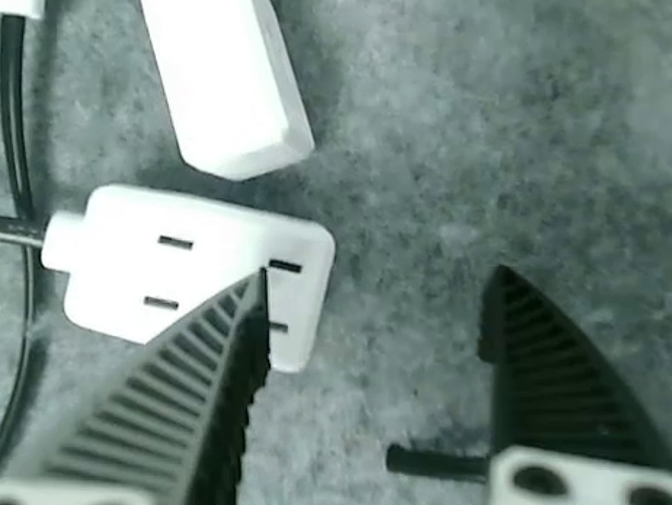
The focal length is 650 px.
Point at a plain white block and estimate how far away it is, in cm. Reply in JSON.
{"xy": [220, 42], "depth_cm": 12.1}
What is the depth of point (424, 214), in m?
0.150
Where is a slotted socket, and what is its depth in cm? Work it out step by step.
Position in the image: (182, 277)
Edge pixels: (44, 245), (324, 301)
Size in pixels = sqrt((324 - 44)**2 + (301 - 245)**2) = 286 px
Physical size ~ 5.7 cm
Distance from the camera = focal length * physical size / size in pixels = 650 * 5.7 / 286 = 13.0 cm
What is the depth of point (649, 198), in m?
0.149
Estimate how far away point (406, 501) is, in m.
0.149
